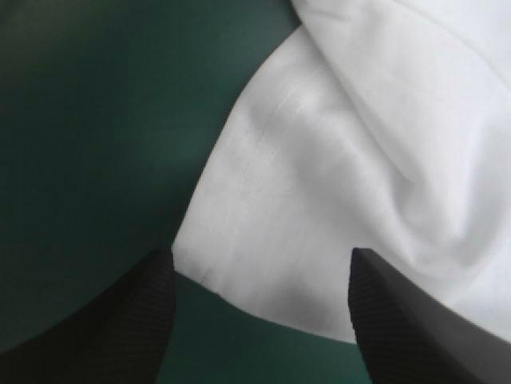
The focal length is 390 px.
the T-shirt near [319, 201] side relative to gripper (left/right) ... right
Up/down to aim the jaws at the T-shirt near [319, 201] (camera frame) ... up
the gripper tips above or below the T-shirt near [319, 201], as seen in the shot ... below
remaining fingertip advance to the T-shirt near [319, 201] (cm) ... 3
